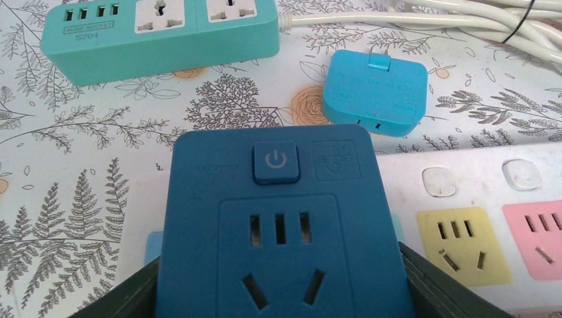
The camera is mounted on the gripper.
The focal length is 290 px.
Once the picture is given a quarter turn to the left, is the plug at <375, 87> positioned higher or lower than the white power strip at <471, 179>?
a: higher b: lower
b
Should I advise someone starting from the plug at <375, 87> to search to the right in the image for the white power strip at <471, 179>?
a: yes b: no
a
Suppose the picture is drawn on a screen starting at its top row. Which shows up first, the plug at <375, 87> or the white power strip at <471, 179>?
a: the plug b: the white power strip
a
If the right half of the photo were blacked out, could you still see the teal power strip at <114, 40>?
a: yes b: no
a
